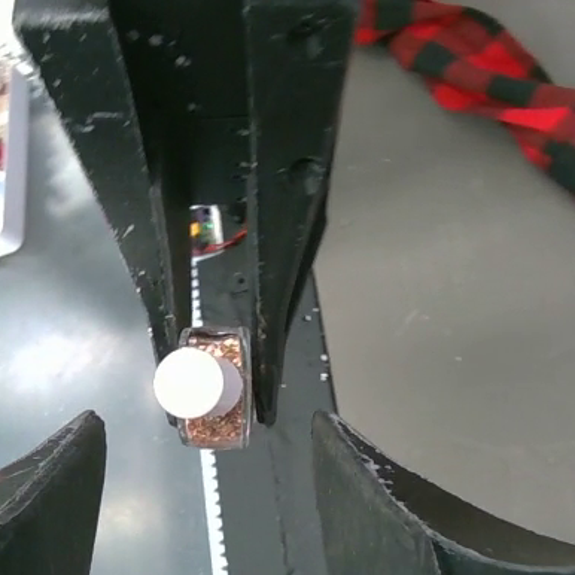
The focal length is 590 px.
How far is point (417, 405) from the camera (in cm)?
46.2
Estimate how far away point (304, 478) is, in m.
0.48
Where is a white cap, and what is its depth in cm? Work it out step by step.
Position in the image: (198, 385)
Edges: (184, 417), (209, 355)
Size in pixels = √((209 - 184)² + (417 - 355)²) = 67 px
Real size ≈ 1.5 cm
Distance = focal length × real size / size in pixels = 590 × 1.5 / 67 = 13.2 cm
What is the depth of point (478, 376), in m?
0.45
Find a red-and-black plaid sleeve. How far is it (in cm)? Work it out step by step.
Position in the image: (477, 70)
Edges: (471, 112), (519, 45)
Size in pixels = √((519 - 471)² + (112 - 45)²) = 82 px
Real size ≈ 6.9 cm
Distance = focal length × real size / size in pixels = 590 × 6.9 / 82 = 49.6 cm
